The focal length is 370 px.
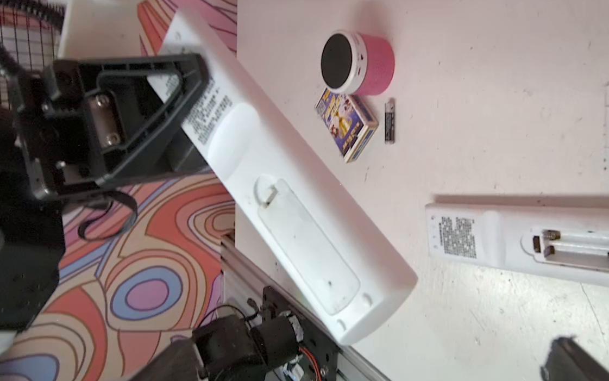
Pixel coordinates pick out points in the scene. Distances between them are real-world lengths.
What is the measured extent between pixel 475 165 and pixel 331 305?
210 mm

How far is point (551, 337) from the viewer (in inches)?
10.64

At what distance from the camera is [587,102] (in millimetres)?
224

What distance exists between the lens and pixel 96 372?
0.79 m

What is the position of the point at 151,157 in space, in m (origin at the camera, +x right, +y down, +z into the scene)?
(-0.081, -0.018, 0.218)

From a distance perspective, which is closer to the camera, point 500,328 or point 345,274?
point 345,274

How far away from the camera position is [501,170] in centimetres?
28.7

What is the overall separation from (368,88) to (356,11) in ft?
0.35

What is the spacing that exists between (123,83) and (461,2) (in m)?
0.27

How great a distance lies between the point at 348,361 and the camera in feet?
1.64

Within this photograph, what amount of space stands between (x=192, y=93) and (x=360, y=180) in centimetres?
27.9

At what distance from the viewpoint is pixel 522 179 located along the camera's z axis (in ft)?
0.89

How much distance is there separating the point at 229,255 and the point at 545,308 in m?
0.64

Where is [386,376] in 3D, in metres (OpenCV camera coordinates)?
(0.100, 0.203, 0.440)

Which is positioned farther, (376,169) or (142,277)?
(142,277)

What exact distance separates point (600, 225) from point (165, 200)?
716mm

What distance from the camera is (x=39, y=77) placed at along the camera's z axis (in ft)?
0.73

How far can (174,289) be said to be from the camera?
0.82 metres

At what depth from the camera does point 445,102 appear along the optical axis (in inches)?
12.84

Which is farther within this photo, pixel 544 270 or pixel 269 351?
pixel 269 351

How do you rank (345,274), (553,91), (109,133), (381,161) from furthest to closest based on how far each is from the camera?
(381,161) → (553,91) → (109,133) → (345,274)

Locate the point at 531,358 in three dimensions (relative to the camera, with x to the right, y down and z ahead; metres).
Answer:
(0.188, 0.131, 0.286)

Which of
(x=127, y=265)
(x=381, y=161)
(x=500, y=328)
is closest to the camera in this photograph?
(x=500, y=328)
